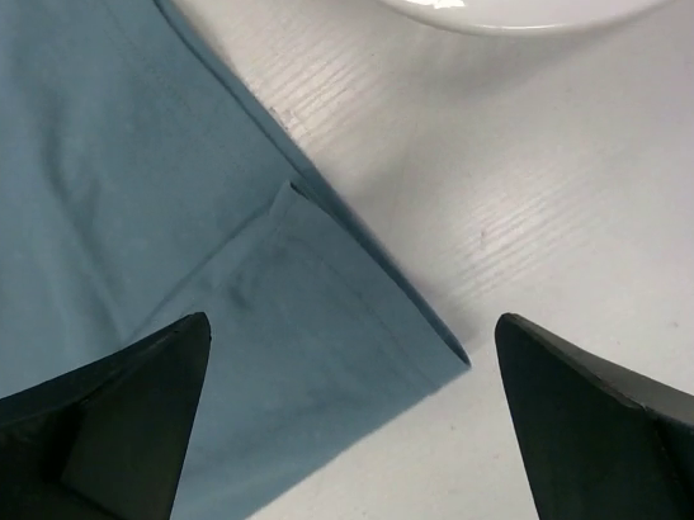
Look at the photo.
Prompt: 49 cm: is pixel <401, 146> farther than that from the camera?
Response: no

Prompt: Compare the depth of pixel <357, 130> and pixel <131, 373>. Which is farther? Reply in plain English.
Response: Checking pixel <357, 130> against pixel <131, 373>, the farther from the camera turns out to be pixel <357, 130>.

Prompt: distance camera pixel <95, 429>
No need to be exact. Reply in plain English.
Response: Relative to the camera, pixel <95, 429> sits at a depth of 9 cm.

Prompt: If you stretched a string from pixel <401, 146> straight to pixel <107, 429>, how long would it be? No need to be exact. Reply in plain English.
Response: The Euclidean distance from pixel <401, 146> to pixel <107, 429> measures 15 cm.

Prompt: In this picture, how far from the camera is pixel <107, 429>? No need to be exact. Reply in plain English.
Response: From the viewpoint of this photo, pixel <107, 429> is 9 cm away.

Prompt: Roughly how far is pixel <357, 130> from pixel <591, 467> in the actual scene? No need to be exact. Reply in plain English.
Response: The distance from pixel <357, 130> to pixel <591, 467> is 15 cm.

Prompt: Pixel <591, 467> is how far from the camera? No need to be exact. Reply in plain English.
Response: The camera is separated from pixel <591, 467> by 9 cm.

Prompt: I want to know how far pixel <556, 439> is from the camera. No need to be exact. Reply in plain English.
Response: Measured from the camera, pixel <556, 439> is 10 cm away.

